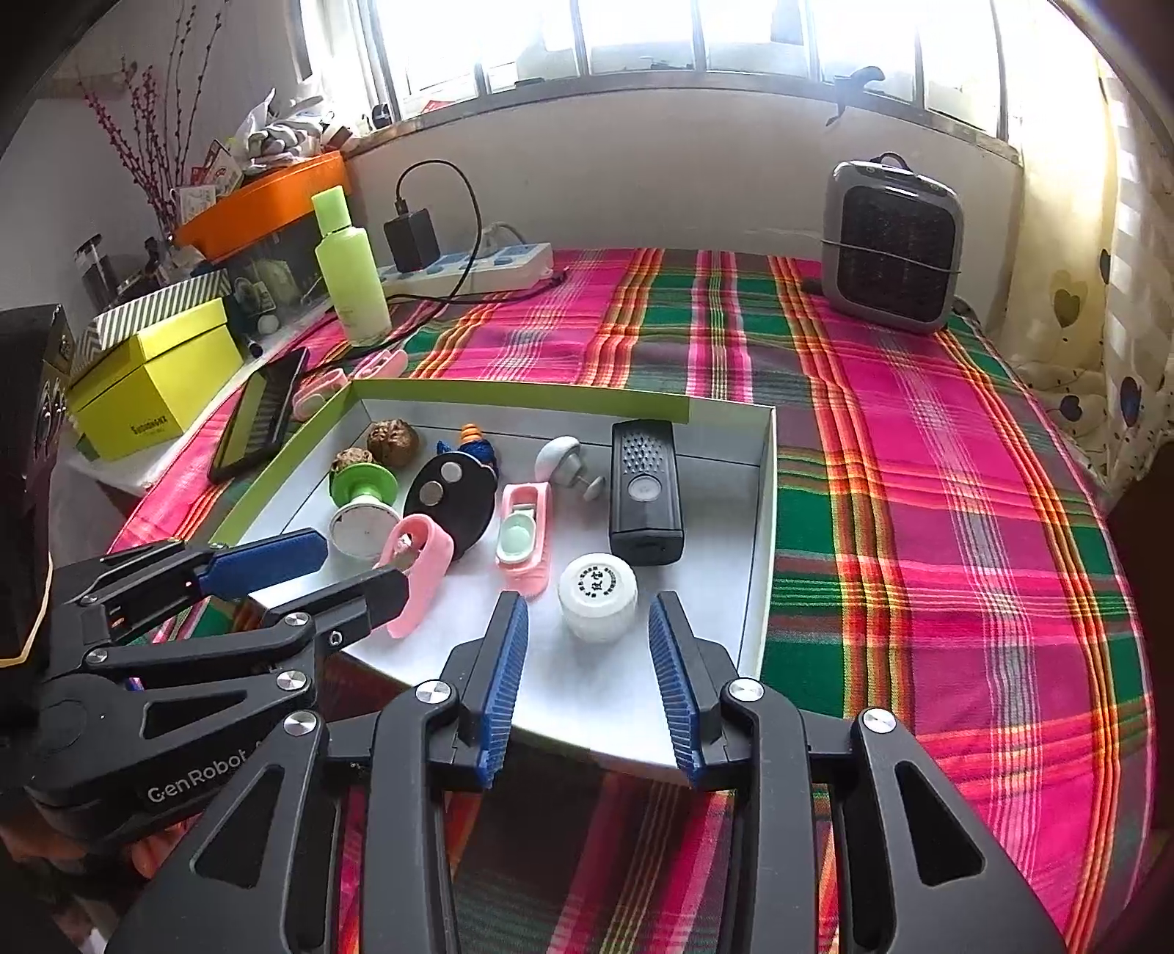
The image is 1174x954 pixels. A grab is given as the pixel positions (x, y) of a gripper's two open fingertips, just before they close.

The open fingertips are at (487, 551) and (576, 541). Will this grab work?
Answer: Yes

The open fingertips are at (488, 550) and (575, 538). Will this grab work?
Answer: Yes

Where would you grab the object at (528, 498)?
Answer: [[483, 550], [579, 546]]

